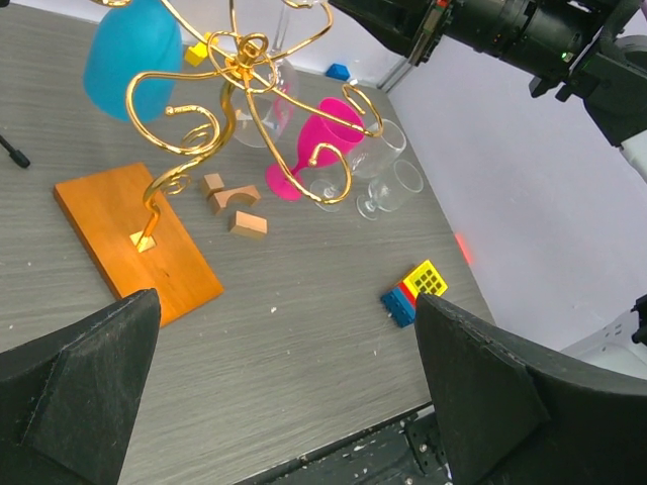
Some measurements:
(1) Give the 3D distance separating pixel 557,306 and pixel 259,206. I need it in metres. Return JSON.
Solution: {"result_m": 0.604}
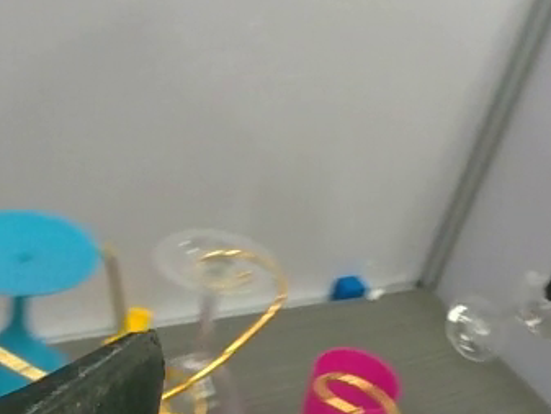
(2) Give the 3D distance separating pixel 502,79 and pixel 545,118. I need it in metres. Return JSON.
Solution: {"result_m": 0.086}
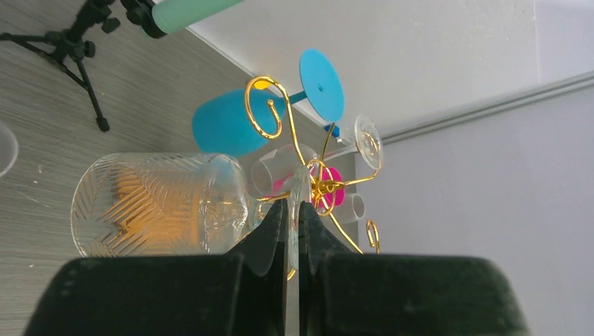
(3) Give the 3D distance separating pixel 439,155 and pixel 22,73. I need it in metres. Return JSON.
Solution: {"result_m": 0.999}
